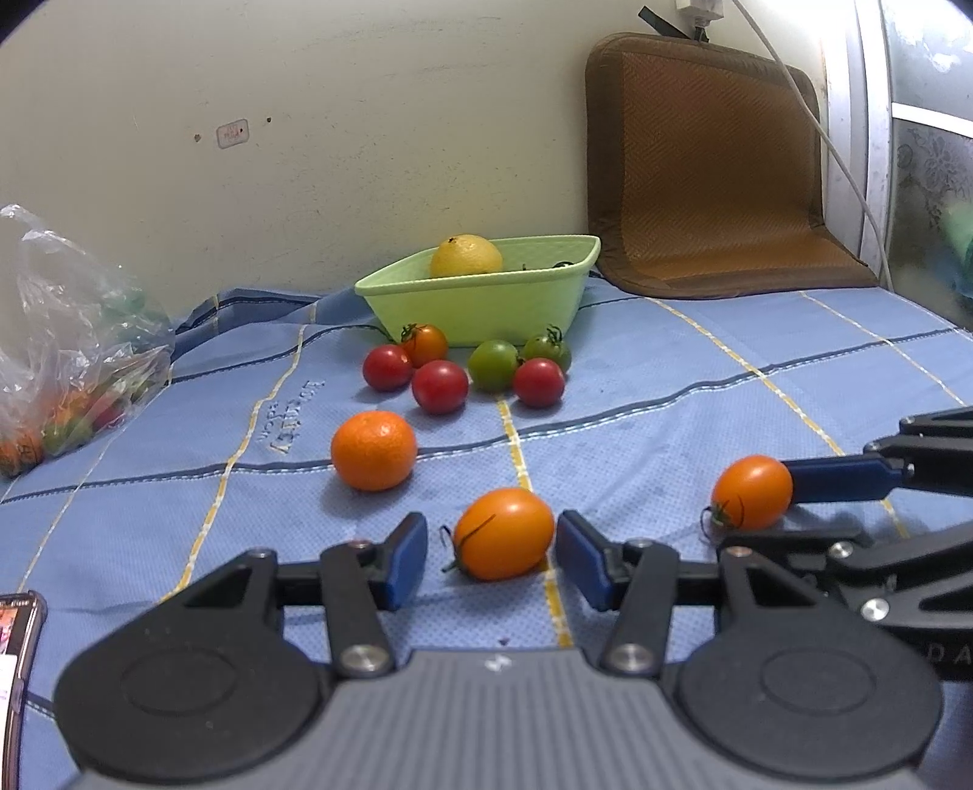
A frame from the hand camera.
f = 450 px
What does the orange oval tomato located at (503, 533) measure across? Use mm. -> About 33 mm.
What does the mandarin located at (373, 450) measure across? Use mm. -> About 36 mm.
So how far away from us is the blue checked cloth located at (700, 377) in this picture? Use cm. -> 24.0 cm.
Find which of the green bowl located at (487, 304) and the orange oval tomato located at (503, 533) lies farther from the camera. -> Farther: the green bowl
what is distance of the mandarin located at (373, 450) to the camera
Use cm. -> About 17.1 cm.
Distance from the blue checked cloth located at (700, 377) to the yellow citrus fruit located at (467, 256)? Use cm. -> Just about 21.4 cm.
